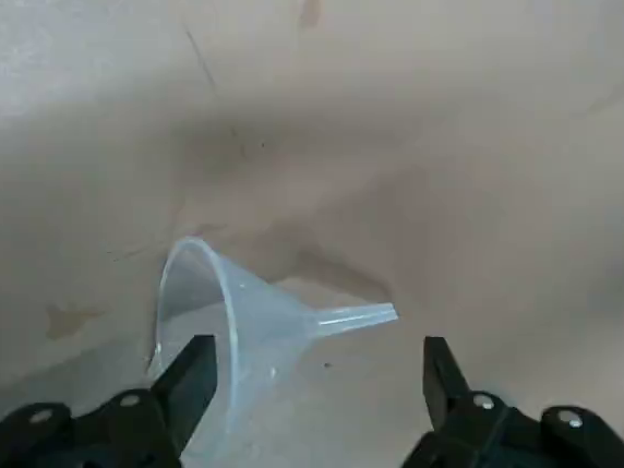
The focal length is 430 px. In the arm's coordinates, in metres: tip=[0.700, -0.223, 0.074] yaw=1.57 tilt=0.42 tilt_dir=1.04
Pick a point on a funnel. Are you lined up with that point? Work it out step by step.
Funnel: at (261, 326)
Spot straight below the gripper: (279, 265)
Error right in the picture ~ -0.014 m
Error up in the picture ~ -0.022 m
Picture right, in the arm's axes = (cos(yaw), sin(yaw)) = (cos(1.57), sin(1.57)) = (0.001, 1.000)
Picture up, in the arm's axes = (-sin(yaw), cos(yaw)) = (-1.000, 0.001)
Move = error right * picture right + error up * picture up = -0.014 * (0.001, 1.000) + (-0.022) * (-1.000, 0.001) = (0.022, -0.014) m
New position = tip + move = (0.700, -0.223) + (0.022, -0.014) = (0.722, -0.237) m
Distance to move = sqrt(0.022**2 + (-0.014)**2) = 0.026 m
Lined up (within 0.02 m)? 0.026 >= 0.02, so no
